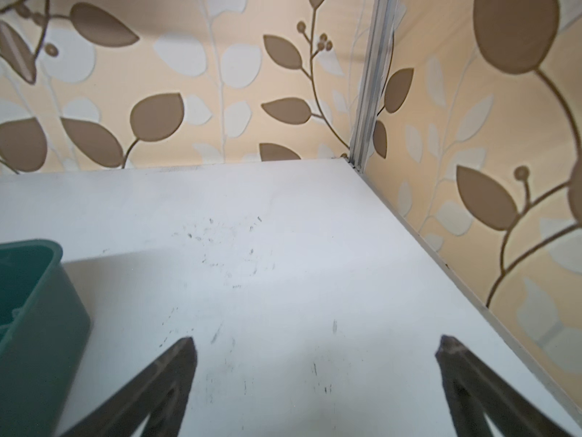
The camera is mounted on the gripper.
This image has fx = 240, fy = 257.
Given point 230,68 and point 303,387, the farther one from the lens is point 230,68.
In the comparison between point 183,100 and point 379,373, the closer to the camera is point 379,373.
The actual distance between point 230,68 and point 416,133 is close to 14.4 inches.
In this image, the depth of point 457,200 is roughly 14.0 inches.
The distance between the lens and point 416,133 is 16.8 inches.
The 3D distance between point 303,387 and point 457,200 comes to 13.0 inches.
